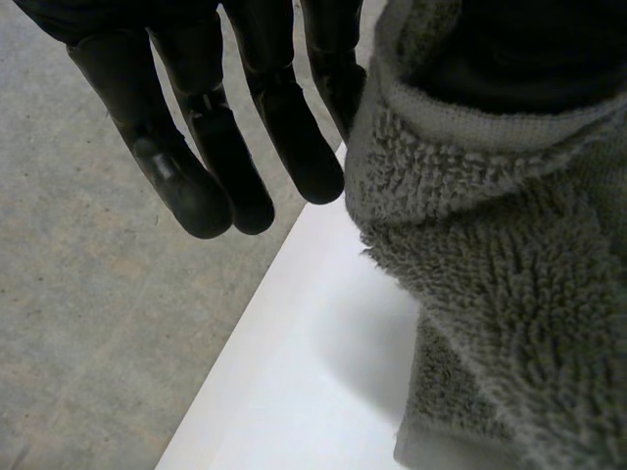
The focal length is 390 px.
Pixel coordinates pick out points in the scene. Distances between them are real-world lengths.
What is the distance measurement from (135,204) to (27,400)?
0.799 feet

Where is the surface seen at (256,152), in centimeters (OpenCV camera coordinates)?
(-7.7, -11.4, 50.8)

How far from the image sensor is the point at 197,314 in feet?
1.577

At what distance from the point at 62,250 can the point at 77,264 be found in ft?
0.075

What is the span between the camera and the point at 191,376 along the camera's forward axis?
478 millimetres

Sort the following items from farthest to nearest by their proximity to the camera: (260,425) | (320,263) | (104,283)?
(104,283), (320,263), (260,425)

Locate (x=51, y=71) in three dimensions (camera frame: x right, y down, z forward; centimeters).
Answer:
(-29.2, -18.5, 42.3)

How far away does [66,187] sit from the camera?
428mm

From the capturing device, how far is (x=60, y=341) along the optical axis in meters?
0.427

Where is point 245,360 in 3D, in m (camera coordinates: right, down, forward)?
(-0.072, 0.129, 0.402)

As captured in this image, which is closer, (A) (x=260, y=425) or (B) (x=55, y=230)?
(A) (x=260, y=425)

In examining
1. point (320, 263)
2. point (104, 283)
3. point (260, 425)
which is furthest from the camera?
point (104, 283)

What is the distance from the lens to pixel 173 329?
1.544ft

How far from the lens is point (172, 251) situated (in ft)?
1.542

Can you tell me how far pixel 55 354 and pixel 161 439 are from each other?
0.158 metres

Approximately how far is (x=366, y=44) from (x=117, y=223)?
0.428 meters

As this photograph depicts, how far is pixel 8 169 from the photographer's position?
0.409m

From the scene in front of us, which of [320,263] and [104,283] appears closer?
[320,263]

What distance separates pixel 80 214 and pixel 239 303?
21.2 centimetres

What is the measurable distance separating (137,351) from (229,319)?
0.113 meters

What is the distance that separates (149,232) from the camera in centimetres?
46.0

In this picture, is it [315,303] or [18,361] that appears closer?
[315,303]

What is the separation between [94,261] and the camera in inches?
17.28
